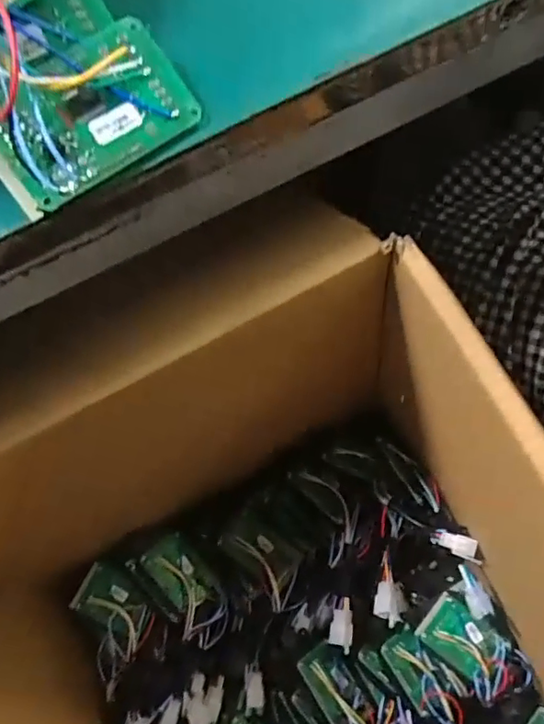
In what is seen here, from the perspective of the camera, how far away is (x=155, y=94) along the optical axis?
0.809ft

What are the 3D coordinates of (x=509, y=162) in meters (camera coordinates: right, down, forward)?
(0.213, -0.176, 0.508)

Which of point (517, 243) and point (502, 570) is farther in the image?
point (502, 570)

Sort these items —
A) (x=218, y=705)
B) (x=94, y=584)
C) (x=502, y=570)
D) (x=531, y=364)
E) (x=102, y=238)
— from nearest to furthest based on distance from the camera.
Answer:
(x=102, y=238) → (x=531, y=364) → (x=218, y=705) → (x=94, y=584) → (x=502, y=570)

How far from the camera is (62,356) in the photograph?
1.051 ft

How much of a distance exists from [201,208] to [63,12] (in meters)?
0.087

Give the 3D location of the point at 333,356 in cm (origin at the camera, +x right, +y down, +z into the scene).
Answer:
(6.8, -0.4, 61.2)

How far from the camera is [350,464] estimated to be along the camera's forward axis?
536 millimetres

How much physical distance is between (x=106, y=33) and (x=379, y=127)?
0.415 ft

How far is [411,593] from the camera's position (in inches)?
20.47

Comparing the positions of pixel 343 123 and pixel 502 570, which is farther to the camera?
pixel 502 570

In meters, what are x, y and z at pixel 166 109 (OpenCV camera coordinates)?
(-0.041, -0.100, 0.246)

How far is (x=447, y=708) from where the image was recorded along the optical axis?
0.479 m

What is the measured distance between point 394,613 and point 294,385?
0.262 m

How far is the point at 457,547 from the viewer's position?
1.457ft

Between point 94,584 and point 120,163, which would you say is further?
point 94,584

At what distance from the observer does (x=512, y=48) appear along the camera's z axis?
285 mm

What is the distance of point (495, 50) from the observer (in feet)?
0.924

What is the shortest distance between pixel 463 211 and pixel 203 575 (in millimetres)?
430

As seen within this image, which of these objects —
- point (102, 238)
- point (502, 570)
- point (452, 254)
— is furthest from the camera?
point (502, 570)

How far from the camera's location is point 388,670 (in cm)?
50.2

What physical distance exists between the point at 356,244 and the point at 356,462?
282mm

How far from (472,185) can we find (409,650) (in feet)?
1.460
